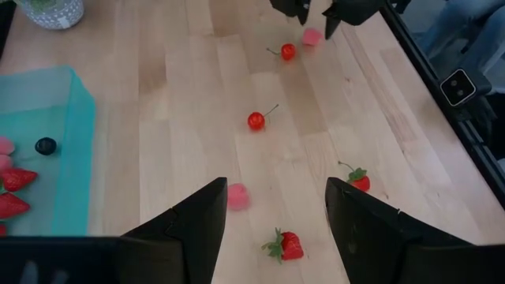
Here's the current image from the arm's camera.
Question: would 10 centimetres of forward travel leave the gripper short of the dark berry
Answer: Yes.

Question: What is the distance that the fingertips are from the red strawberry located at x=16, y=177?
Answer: Approx. 39.4 centimetres.

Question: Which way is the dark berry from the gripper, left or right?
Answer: Left.

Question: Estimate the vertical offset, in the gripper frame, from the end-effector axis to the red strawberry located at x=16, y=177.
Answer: 9.8 centimetres down.

